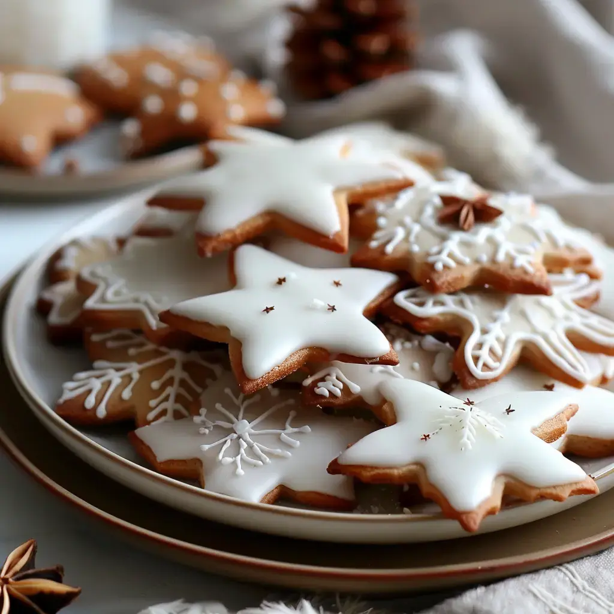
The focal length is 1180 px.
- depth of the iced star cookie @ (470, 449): 32.2 centimetres
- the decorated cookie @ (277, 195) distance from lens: 39.0 centimetres
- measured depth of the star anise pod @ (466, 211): 38.6 centimetres
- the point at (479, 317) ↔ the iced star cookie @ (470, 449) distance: 5.9 centimetres
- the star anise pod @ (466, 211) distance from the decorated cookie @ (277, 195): 6.3 centimetres
